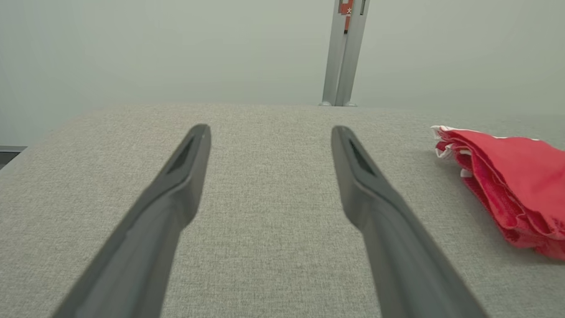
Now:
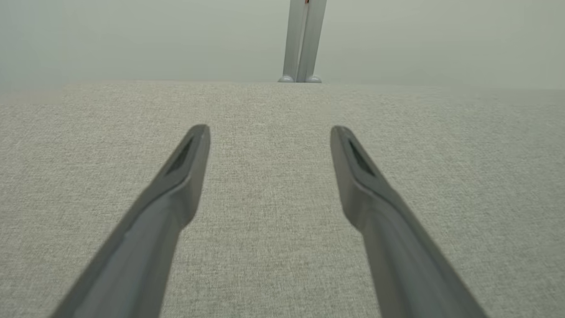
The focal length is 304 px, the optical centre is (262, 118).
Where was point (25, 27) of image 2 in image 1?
[106, 57]
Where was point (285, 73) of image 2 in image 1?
[324, 99]
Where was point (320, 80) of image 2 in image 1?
[356, 105]
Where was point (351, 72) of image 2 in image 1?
[385, 98]
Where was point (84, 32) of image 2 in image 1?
[153, 61]
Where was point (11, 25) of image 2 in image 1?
[95, 55]
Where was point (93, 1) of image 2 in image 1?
[163, 36]
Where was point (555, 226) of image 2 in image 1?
hidden
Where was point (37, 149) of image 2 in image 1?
[145, 151]
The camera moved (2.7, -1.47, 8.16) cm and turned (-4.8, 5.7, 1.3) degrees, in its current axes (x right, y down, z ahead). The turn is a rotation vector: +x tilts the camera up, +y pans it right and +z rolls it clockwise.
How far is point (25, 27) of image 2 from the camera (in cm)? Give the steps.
Same point in image 1: (106, 57)
Lens distortion: too large to triangulate
Depth by eye ≈ 61.3 cm
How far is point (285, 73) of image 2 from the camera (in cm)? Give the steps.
Same point in image 1: (324, 99)
Lens distortion: small
Corrected for the turn = (324, 99) rotated by (4.8, -5.7, -1.3) degrees = (293, 73)
Shift in x = 293 − 285 = 8 px, too small to triangulate
Depth by eye ≈ 73.2 cm
